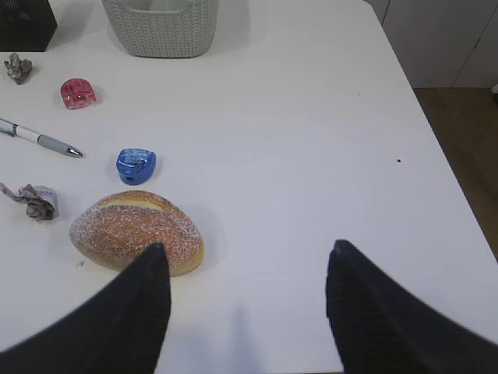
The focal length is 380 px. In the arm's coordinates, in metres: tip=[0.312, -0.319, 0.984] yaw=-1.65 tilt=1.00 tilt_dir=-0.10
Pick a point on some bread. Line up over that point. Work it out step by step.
Bread: at (128, 221)
Going straight down, the gripper lands at: (232, 354)
Offset right in the picture ≈ -0.084 m
Offset up in the picture ≈ 0.091 m
Picture right, in the arm's axes = (cos(yaw), sin(yaw)) = (cos(-1.65), sin(-1.65)) = (-0.079, -0.997)
Picture up, in the arm's axes = (-sin(yaw), cos(yaw)) = (0.997, -0.079)
Move = offset right × picture right + offset up × picture up = -0.084 × (-0.079, -0.997) + 0.091 × (0.997, -0.079) = (0.097, 0.077) m
New position = tip + move = (0.312, -0.319) + (0.097, 0.077) = (0.409, -0.242) m
Distance to move = √(0.097² + 0.077²) = 0.124 m
Lined up to begin with (within 0.02 m)? 0.124 ≥ 0.02, so no
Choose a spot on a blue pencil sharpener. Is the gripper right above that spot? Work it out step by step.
Blue pencil sharpener: at (135, 164)
Going straight down, the gripper lands at: (232, 354)
Offset right in the picture ≈ -0.102 m
Offset up in the picture ≈ 0.182 m
Picture right, in the arm's axes = (cos(yaw), sin(yaw)) = (cos(-1.65), sin(-1.65)) = (-0.079, -0.997)
Picture up, in the arm's axes = (-sin(yaw), cos(yaw)) = (0.997, -0.079)
Move = offset right × picture right + offset up × picture up = -0.102 × (-0.079, -0.997) + 0.182 × (0.997, -0.079) = (0.190, 0.087) m
New position = tip + move = (0.312, -0.319) + (0.190, 0.087) = (0.502, -0.232) m
Distance to move = √(0.190² + 0.087²) = 0.209 m
Lined up (within 0.02 m)? 0.209 ≥ 0.02, so no
